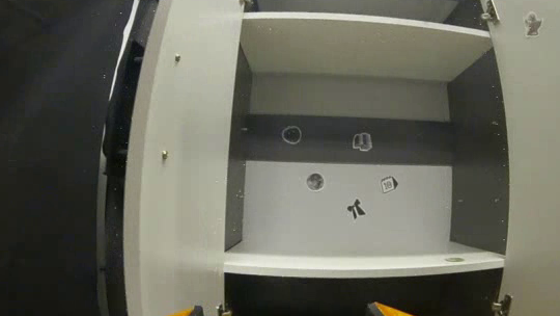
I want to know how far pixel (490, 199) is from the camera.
0.528 meters

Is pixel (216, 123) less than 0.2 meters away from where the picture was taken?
no

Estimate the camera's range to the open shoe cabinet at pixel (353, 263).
0.482 meters

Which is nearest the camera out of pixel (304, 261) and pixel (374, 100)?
pixel (304, 261)

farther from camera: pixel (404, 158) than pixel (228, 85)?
yes

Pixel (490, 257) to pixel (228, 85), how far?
0.526 meters

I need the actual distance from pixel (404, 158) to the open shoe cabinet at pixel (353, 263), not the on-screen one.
0.380 meters

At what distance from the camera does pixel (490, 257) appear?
0.454 meters

